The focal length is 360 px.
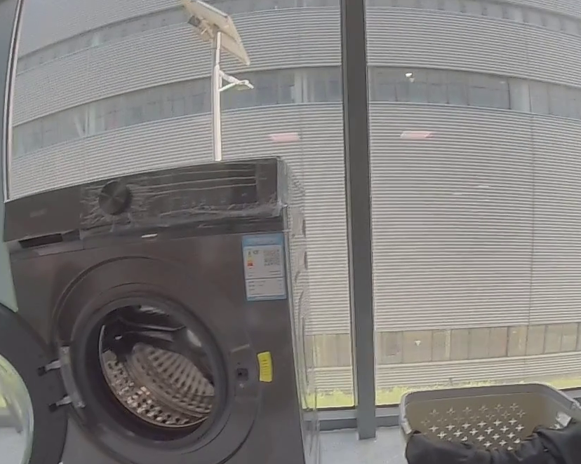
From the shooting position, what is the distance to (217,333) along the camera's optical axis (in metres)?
0.630

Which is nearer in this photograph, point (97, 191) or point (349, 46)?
point (97, 191)

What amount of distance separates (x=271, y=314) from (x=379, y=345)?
30.07 inches

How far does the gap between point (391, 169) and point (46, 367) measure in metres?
1.110

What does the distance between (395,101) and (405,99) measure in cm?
3.7

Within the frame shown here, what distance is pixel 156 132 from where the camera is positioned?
1.352 metres

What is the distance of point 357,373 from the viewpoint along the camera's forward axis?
3.619ft

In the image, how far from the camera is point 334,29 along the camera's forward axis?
1.279 metres

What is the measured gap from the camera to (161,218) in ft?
2.066

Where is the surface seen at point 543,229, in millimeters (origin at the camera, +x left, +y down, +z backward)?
(-922, -54, -1164)

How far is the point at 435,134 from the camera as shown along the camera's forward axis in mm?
1208

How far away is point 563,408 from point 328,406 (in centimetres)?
87.2

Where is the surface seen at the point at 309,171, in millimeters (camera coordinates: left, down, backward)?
(-60, -206, -1264)

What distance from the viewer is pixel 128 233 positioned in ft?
2.097

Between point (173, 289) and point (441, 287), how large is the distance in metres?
0.937

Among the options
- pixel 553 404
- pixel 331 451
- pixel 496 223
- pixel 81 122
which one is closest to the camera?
pixel 553 404

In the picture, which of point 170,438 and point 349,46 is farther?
point 349,46

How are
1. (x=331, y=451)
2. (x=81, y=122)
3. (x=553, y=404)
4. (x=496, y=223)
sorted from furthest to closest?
(x=81, y=122) > (x=496, y=223) > (x=331, y=451) > (x=553, y=404)

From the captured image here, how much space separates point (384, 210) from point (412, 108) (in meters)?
0.368

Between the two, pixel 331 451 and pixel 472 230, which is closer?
pixel 331 451

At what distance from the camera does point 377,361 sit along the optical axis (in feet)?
4.064

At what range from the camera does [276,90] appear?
129.3 centimetres

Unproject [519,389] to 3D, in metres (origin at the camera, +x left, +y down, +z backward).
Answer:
(-0.523, 0.344, -0.671)
